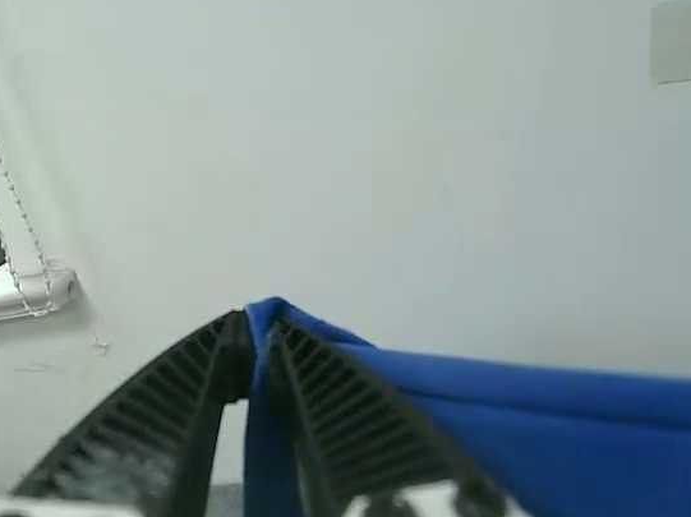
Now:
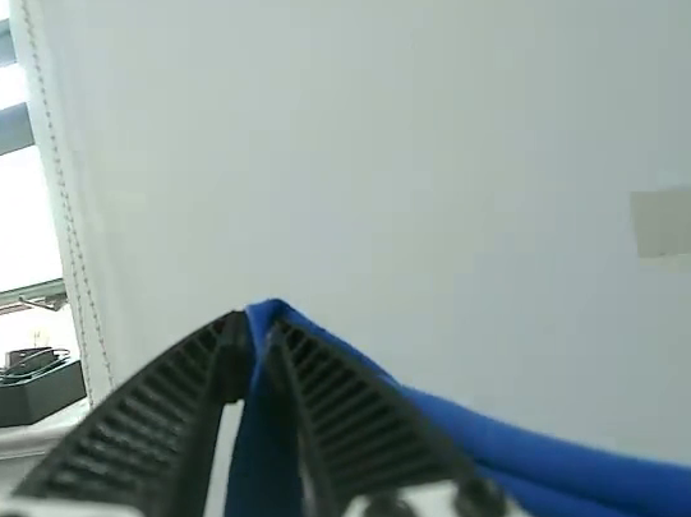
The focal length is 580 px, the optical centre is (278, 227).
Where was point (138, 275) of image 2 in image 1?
[54, 121]
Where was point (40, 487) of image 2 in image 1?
on the gripper
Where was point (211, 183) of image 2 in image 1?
out of view
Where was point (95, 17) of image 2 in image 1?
out of view
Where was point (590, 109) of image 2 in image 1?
out of view
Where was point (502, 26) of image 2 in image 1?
out of view
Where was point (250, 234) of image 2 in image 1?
[198, 65]
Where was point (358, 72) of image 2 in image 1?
out of view
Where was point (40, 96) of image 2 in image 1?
out of view
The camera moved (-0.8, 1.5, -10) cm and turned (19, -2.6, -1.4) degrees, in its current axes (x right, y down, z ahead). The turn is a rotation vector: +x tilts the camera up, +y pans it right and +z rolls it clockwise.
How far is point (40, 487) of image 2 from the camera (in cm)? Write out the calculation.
In image 1: it moves with the camera, so can't triangulate
Estimated depth: about 8.0 cm
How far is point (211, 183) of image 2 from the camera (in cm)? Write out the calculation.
In image 1: out of view, so can't triangulate
Estimated depth: about 45.1 cm
